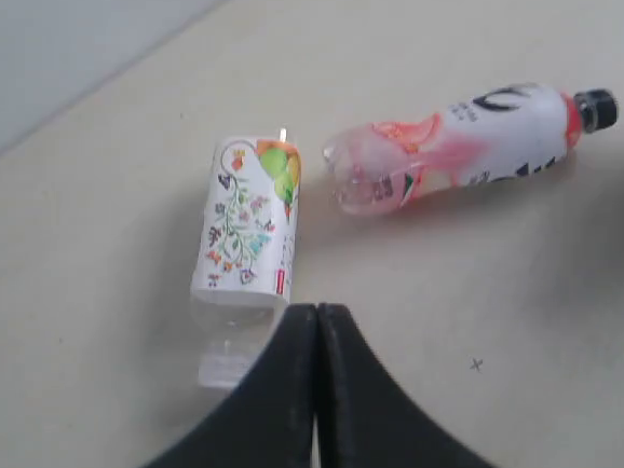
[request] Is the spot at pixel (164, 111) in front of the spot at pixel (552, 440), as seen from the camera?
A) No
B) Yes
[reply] A
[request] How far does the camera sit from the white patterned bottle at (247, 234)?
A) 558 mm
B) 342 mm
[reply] B
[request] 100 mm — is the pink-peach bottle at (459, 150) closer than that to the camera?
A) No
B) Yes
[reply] A
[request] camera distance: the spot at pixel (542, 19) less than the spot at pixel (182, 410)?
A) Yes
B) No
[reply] B
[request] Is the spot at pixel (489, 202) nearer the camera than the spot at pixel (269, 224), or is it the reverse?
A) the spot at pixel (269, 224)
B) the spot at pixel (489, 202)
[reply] A
